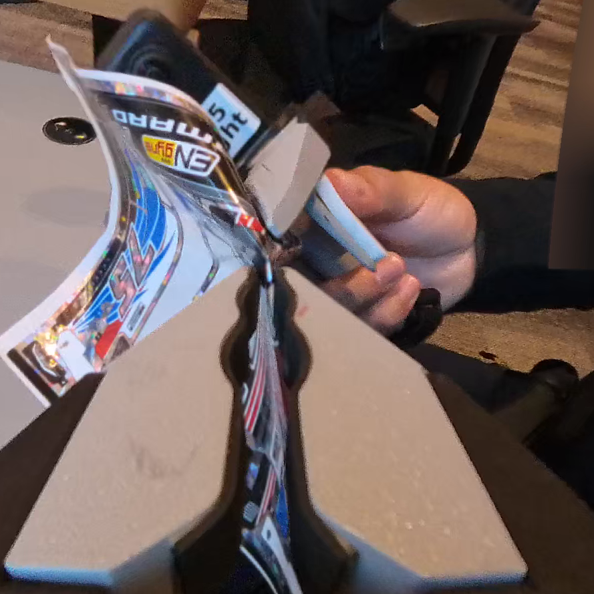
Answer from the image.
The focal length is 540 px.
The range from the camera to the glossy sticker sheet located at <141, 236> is 160 millimetres.
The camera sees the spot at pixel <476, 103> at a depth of 982 millimetres.
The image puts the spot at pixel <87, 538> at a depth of 65 millimetres.
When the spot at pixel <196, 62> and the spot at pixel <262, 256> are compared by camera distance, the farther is the spot at pixel <196, 62>.
